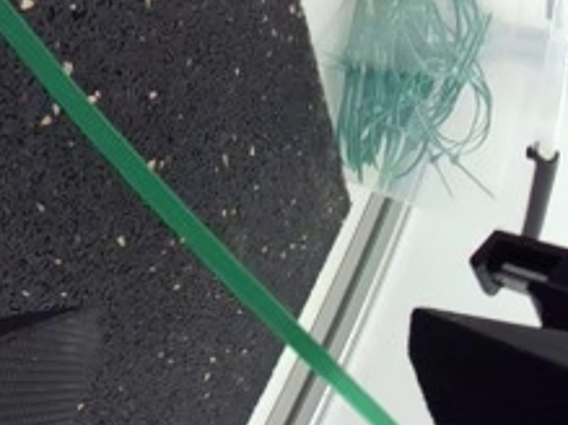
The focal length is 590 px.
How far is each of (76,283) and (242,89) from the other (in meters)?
0.140

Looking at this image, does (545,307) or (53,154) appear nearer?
(545,307)

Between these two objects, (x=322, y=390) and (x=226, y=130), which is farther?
(x=322, y=390)

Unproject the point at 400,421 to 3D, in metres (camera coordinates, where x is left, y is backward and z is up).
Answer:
(-0.111, -0.529, -0.199)

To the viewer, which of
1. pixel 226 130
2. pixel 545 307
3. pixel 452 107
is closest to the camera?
pixel 545 307

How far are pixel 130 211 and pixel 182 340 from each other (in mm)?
98

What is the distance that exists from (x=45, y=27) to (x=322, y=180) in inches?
11.41

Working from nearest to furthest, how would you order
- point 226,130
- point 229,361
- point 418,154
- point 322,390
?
point 226,130 < point 229,361 < point 418,154 < point 322,390

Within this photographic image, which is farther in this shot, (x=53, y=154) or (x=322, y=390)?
(x=322, y=390)

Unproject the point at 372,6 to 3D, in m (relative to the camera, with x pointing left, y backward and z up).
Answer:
(-0.068, -0.426, 0.156)

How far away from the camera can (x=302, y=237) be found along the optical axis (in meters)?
0.438

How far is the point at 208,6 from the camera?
0.264 metres

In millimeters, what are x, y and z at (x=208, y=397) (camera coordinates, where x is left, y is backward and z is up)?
(47, -362, -119)

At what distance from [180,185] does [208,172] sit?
25 millimetres

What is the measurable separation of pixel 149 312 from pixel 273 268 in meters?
0.139

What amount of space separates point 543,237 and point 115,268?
1.626 ft

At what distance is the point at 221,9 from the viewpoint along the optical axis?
0.897 feet

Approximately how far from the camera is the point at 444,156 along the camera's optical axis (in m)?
0.459

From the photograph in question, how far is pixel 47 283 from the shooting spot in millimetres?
216

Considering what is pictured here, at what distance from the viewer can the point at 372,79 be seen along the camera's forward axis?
424 millimetres

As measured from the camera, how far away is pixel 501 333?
7.5cm

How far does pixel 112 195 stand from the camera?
23.8 cm

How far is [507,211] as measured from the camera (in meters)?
0.443
